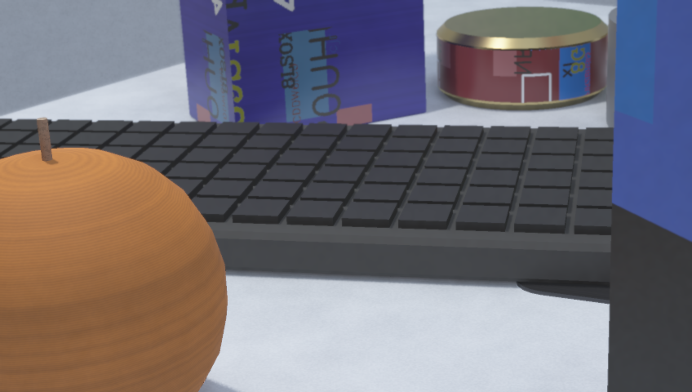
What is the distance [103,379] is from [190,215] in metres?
0.047

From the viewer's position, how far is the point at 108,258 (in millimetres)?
280

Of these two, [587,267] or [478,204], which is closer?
[587,267]

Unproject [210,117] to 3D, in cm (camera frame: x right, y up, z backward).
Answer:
(-6.4, 3.7, -58.5)

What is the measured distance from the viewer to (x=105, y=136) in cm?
52.0

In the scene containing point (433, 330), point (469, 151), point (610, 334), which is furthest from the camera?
point (469, 151)

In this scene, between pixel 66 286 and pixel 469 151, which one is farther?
pixel 469 151

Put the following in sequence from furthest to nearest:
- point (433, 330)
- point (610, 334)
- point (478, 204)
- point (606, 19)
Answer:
1. point (606, 19)
2. point (478, 204)
3. point (433, 330)
4. point (610, 334)

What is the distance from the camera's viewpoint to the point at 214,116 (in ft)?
1.901

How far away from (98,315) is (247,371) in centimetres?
8.5

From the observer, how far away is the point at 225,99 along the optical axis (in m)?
0.561

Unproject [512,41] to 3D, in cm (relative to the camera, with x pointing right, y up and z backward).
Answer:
(7.8, 7.2, -58.4)

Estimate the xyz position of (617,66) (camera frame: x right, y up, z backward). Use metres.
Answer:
(0.046, 0.022, -0.213)

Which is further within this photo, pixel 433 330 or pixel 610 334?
pixel 433 330

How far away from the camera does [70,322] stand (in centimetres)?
27.5

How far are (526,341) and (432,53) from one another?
375mm

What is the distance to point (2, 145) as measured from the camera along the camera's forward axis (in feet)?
1.689

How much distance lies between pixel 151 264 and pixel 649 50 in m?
0.130

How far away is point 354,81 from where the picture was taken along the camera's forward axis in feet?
1.892

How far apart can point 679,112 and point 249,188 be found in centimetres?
26.8

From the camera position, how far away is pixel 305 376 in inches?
13.75

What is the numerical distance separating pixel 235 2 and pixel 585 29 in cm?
17.1

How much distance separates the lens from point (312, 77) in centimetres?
56.6
